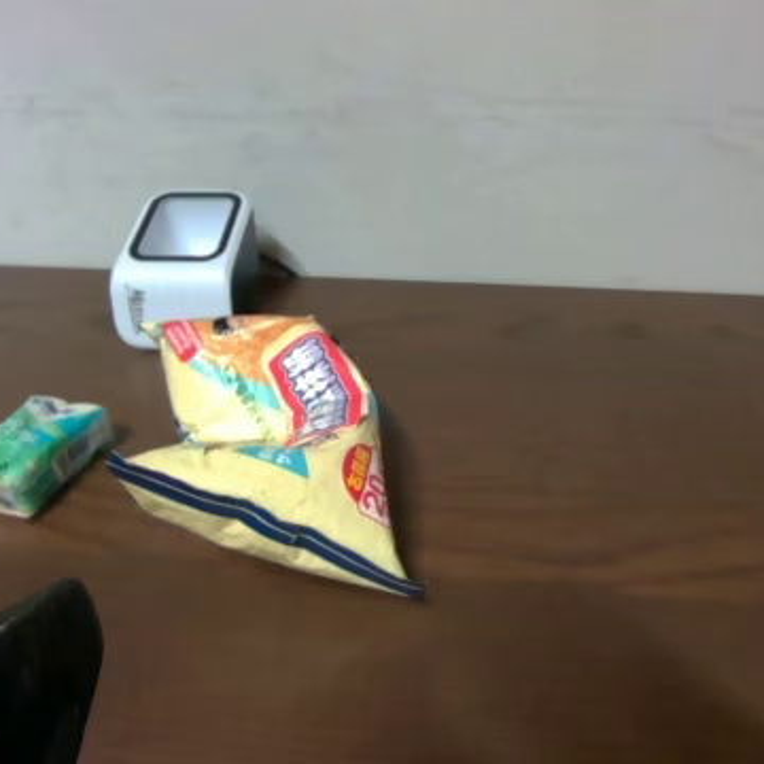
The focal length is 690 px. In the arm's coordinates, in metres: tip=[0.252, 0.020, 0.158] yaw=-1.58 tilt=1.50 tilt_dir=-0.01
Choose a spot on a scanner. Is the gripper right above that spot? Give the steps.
Scanner: at (187, 268)
Spot straight below the gripper: below the image
Error right in the image ~ -0.177 m
Error up in the image ~ 0.390 m
Image right, in the arm's axes = (cos(yaw), sin(yaw)) = (cos(-1.58), sin(-1.58)) = (-0.009, -1.000)
Image up, in the arm's axes = (-sin(yaw), cos(yaw)) = (1.000, -0.009)
Move = error right * image right + error up * image up = -0.177 * (-0.009, -1.000) + 0.390 * (1.000, -0.009) = (0.392, 0.173) m
Target = tip + move = (0.252, 0.020) + (0.392, 0.173) = (0.644, 0.193) m
Length of the move = sqrt(0.392**2 + 0.173**2) = 0.428 m
Lined up (within 0.02 m)? 0.428 >= 0.02, so no
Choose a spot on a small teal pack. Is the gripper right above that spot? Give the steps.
Small teal pack: at (22, 450)
Spot straight below the gripper: below the image
Error right in the image ~ -0.215 m
Error up in the image ~ 0.222 m
Image right, in the arm's axes = (cos(yaw), sin(yaw)) = (cos(-1.58), sin(-1.58)) = (-0.009, -1.000)
Image up, in the arm's axes = (-sin(yaw), cos(yaw)) = (1.000, -0.009)
Move = error right * image right + error up * image up = -0.215 * (-0.009, -1.000) + 0.222 * (1.000, -0.009) = (0.224, 0.213) m
Target = tip + move = (0.252, 0.020) + (0.224, 0.213) = (0.476, 0.233) m
Length of the move = sqrt(0.224**2 + 0.213**2) = 0.309 m
Lined up (within 0.02 m)? 0.309 >= 0.02, so no
